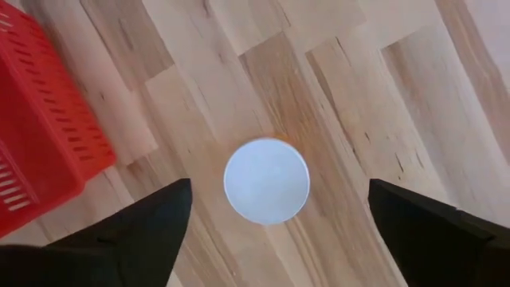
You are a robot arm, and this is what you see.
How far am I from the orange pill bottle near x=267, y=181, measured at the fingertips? ~0.024 meters
